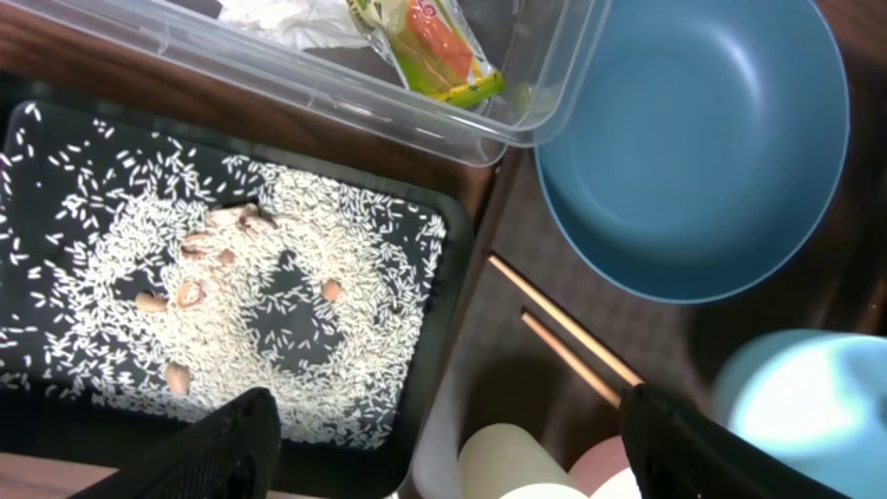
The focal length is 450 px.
[request] Sideways adjustment for the dark-blue bowl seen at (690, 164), in centimeters?
[reply] 17.0 centimeters to the right
[request] sideways and vertical correction to aim the gripper at the shallow black tray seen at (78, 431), in centimeters?
[reply] 21.1 centimeters to the left / 13.4 centimeters down
[request] How much approach distance remains between the fingertips and the dark-blue bowl, in centimeters?
[reply] 23.5 centimeters
[request] Measured only along the gripper's pointing direction, how far away from the fingertips is the shallow black tray, in centimeters?
[reply] 11.3 centimeters
